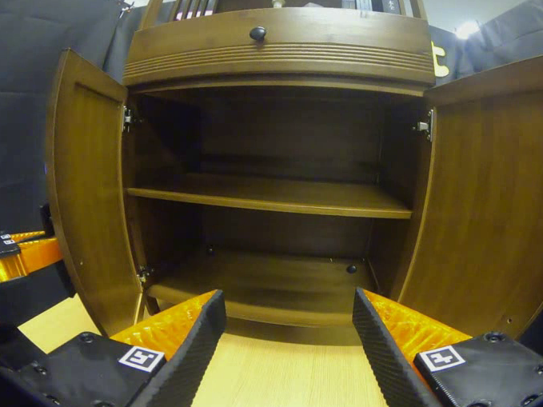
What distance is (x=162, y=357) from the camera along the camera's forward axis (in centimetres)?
7.3

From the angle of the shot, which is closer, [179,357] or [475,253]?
[179,357]

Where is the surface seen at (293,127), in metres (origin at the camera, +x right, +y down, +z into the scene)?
(0.061, -0.240, 0.688)

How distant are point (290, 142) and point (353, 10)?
0.452 metres

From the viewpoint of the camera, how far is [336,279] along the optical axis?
0.659 metres

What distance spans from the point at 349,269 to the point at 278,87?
580 millimetres

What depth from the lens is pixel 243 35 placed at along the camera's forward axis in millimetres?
327

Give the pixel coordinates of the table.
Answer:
(289, 393)

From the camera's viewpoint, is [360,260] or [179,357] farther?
[360,260]

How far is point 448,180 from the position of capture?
27.1 centimetres

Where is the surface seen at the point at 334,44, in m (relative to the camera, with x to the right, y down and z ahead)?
(0.091, -0.270, 0.308)

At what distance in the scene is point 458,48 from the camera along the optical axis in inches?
31.67

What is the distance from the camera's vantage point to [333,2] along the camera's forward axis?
55.5 cm

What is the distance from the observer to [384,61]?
0.981ft

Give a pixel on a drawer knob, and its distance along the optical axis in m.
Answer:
[257,33], 0.306 m

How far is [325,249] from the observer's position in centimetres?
77.9

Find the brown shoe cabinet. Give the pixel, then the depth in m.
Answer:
[281, 57], 0.327 m

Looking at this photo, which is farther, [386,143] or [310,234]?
[310,234]

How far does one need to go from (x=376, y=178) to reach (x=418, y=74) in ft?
1.383

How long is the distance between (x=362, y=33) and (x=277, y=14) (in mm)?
142
